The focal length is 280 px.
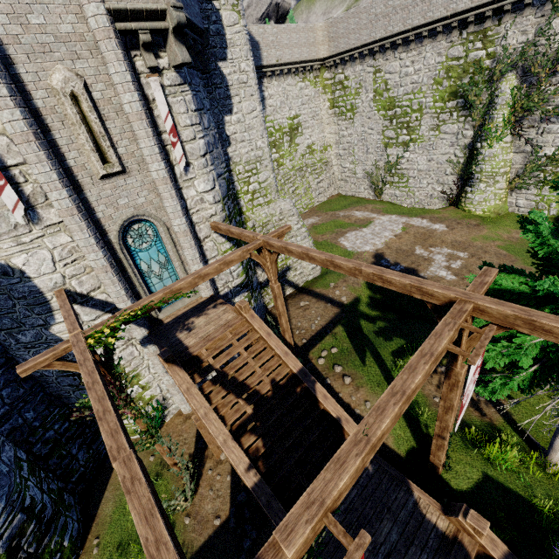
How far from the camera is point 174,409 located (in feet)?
43.3

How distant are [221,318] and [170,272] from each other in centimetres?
294

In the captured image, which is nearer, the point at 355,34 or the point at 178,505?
the point at 178,505

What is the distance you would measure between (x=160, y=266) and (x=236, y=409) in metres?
6.14

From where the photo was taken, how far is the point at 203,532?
30.7 feet

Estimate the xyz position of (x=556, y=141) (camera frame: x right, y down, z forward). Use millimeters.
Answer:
(18573, -9272, 18719)

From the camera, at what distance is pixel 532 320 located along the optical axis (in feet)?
14.6

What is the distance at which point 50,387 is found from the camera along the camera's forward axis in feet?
36.1

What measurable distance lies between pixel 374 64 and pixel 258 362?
91.6 feet

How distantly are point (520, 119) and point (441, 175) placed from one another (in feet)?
20.1

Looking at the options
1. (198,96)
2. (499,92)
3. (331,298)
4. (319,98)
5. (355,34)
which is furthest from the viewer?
(319,98)

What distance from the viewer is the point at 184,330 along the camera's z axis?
10.4 meters

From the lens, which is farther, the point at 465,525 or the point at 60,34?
the point at 60,34

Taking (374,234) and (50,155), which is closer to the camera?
(50,155)

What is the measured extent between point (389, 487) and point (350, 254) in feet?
52.6

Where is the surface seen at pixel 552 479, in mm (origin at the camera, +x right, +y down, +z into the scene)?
(7965, 5824, 8156)

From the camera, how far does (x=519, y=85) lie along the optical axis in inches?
729

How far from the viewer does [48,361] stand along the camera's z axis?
242 inches

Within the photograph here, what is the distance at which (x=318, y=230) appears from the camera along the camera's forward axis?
83.0 ft

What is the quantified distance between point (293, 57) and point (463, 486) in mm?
30937

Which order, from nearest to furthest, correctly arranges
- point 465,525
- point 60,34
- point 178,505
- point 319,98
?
point 465,525 < point 60,34 < point 178,505 < point 319,98

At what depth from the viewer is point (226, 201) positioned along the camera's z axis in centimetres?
1263

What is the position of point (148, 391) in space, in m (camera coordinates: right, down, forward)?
(-5.65, 4.83, 12.02)
